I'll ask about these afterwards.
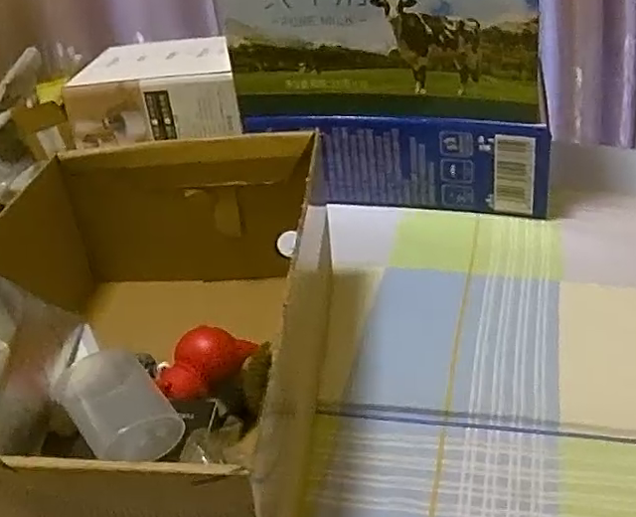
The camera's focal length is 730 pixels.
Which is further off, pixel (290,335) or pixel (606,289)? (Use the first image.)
Of the pair pixel (290,335) and pixel (606,289), the one farther out is pixel (606,289).
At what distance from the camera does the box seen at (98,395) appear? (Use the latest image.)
The box seen at (98,395) is at a depth of 38.9 cm.
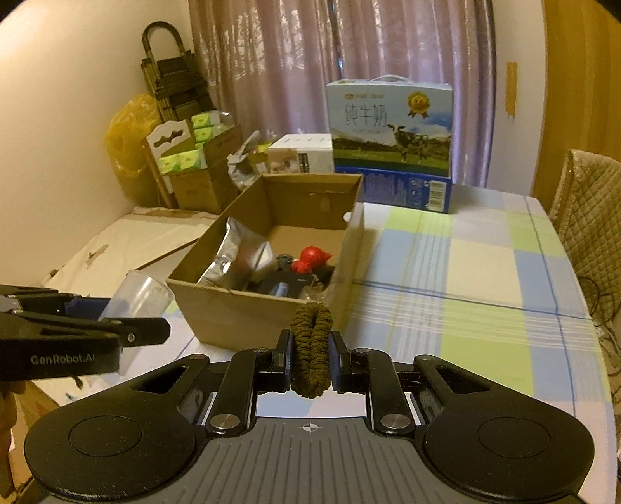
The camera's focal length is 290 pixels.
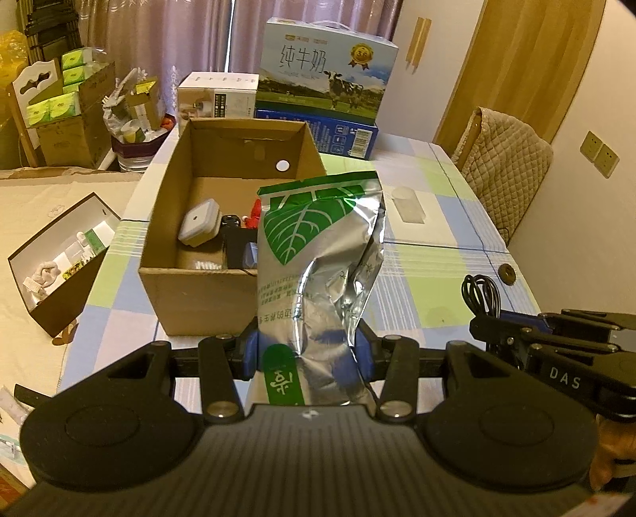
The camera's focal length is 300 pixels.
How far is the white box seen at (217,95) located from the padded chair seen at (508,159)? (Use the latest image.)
The 3D distance between the white box seen at (217,95) and the padded chair seen at (508,159) comes to 91.4 cm.
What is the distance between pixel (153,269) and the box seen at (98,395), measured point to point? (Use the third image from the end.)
The actual distance between pixel (153,269) and the box seen at (98,395) is close to 22.9 cm.
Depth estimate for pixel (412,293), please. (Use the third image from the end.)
The distance from the camera to pixel (412,293) is 57.9 cm.
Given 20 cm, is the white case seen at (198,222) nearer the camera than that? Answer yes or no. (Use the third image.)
no
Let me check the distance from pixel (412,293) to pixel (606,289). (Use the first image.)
The direct distance between pixel (412,293) and pixel (606,289) works out to 16.1 cm.
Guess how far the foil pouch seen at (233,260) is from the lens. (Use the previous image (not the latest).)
The foil pouch seen at (233,260) lies at roughly 41.5 cm from the camera.
